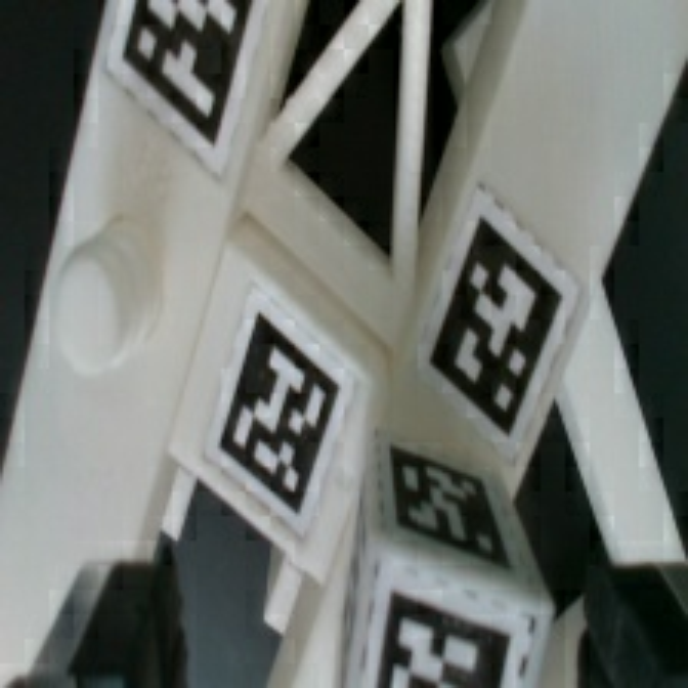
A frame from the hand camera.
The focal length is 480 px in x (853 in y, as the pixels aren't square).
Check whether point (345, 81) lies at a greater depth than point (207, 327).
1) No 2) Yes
2
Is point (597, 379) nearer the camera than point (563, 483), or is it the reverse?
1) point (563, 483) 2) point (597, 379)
2
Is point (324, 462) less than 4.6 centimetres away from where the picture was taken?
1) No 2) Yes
1
